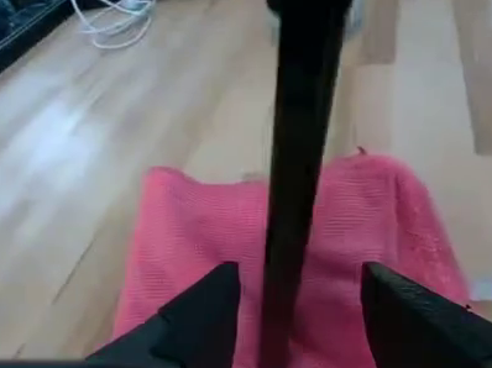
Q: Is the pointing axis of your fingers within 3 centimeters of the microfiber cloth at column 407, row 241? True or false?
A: False
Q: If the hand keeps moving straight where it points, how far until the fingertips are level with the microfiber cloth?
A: The microfiber cloth: 7.3 centimeters.
